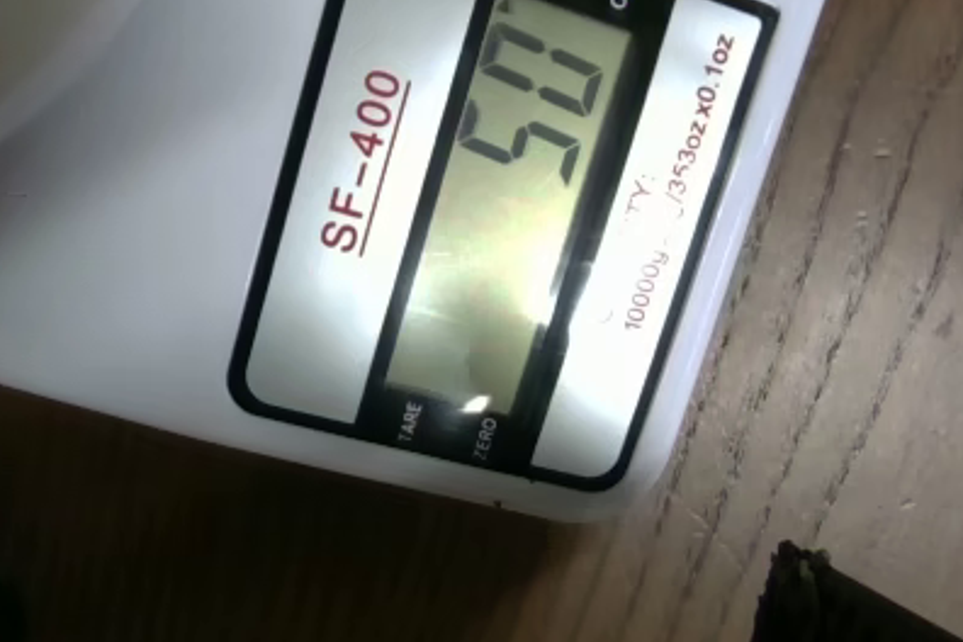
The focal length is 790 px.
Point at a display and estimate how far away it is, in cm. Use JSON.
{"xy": [550, 57], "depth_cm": 9.9}
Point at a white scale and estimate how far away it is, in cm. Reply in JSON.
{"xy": [346, 246], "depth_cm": 9.9}
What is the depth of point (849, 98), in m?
0.119
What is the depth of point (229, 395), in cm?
10.0
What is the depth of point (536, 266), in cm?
10.3
